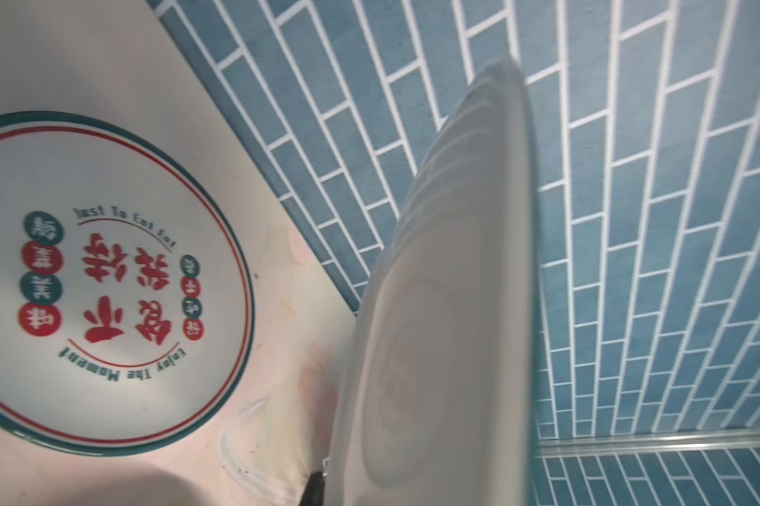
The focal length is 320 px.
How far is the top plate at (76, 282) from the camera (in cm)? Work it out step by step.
Physical span ≈ 19.9 cm
Edge pixels: (77, 115), (77, 451)
Apparent span = 451 - 115 = 336 px
Depth = focal length × physical span / apparent span = 320 × 19.9 / 336 = 19.0 cm
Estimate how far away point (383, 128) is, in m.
0.38
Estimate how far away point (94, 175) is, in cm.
21.7
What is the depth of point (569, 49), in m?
0.31
